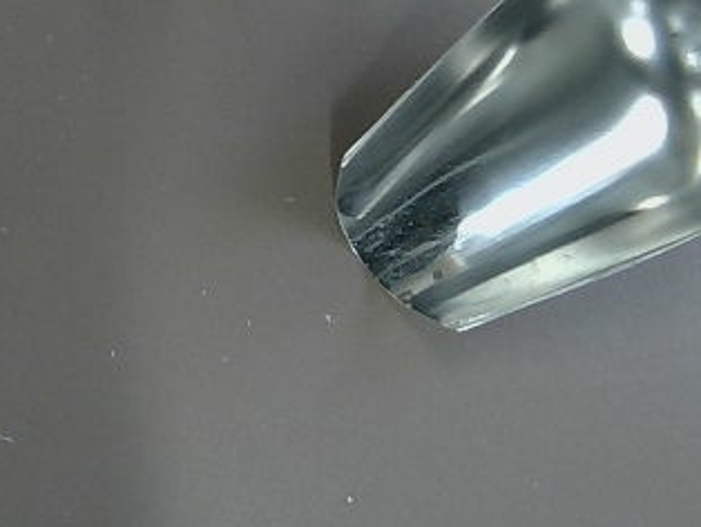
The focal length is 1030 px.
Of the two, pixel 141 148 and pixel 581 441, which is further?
pixel 581 441

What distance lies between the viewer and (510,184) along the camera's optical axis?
34.3 centimetres

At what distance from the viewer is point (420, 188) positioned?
0.345 metres

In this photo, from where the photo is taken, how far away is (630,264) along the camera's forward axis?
1.176 ft

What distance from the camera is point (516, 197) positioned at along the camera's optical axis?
345mm

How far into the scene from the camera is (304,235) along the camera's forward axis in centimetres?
35.9

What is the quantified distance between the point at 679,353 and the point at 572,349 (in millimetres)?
38

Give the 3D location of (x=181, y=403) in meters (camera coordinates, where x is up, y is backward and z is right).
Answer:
(-0.048, -0.361, -0.059)

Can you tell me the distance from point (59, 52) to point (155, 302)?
9.2cm

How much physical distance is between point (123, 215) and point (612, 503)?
19.8 centimetres

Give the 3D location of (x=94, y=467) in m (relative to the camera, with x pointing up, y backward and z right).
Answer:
(-0.070, -0.360, -0.088)

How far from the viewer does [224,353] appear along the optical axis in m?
0.361

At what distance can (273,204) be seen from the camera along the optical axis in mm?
356

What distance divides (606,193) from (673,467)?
0.105 meters

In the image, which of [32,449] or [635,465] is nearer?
[32,449]

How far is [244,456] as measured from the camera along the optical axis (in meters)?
0.365

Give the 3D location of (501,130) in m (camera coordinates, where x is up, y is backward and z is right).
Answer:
(0.043, -0.338, 0.049)

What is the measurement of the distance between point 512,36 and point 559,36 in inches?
0.60

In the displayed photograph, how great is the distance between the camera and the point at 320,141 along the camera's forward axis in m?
0.356

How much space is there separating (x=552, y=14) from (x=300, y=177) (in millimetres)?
99

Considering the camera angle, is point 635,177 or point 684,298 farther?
point 684,298
